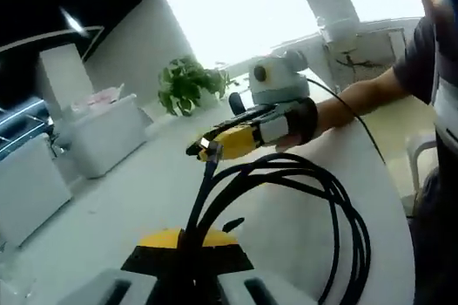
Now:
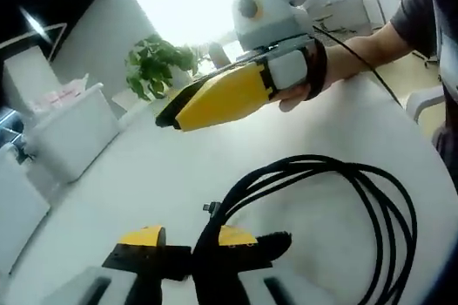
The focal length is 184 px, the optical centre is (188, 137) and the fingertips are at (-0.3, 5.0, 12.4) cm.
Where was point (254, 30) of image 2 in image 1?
[263, 90]
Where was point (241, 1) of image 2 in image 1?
[256, 68]
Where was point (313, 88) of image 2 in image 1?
[304, 137]
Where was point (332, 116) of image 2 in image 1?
[321, 155]
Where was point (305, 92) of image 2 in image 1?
[297, 140]
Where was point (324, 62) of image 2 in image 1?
[311, 116]
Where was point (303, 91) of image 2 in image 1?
[295, 139]
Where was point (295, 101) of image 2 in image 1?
[289, 145]
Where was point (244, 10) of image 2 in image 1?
[257, 75]
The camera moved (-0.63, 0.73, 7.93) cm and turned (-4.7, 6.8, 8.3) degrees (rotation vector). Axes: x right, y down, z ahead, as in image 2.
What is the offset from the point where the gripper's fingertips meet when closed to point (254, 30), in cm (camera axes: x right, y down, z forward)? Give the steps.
In image 1: (263, 90)
Lens distortion: too large to triangulate
Depth ≈ 14.9 cm
Right of the camera ≈ 6.4 cm
Down from the camera ≈ -10.5 cm
From the fingertips = (right, down, depth) − fingertips = (6.4, -10.5, 14.9) − (-0.3, 5.0, 12.4) = (6.7, -15.5, 2.5) cm
Between the fingers? no
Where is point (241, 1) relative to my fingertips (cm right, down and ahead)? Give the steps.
In image 1: (256, 68)
Lens distortion: too large to triangulate
Depth ≈ 13.7 cm
Right of the camera ≈ 5.1 cm
Down from the camera ≈ -13.2 cm
From the fingertips = (right, down, depth) − fingertips = (5.1, -13.2, 13.7) − (-0.3, 5.0, 12.4) = (5.4, -18.2, 1.3) cm
Between the fingers? no
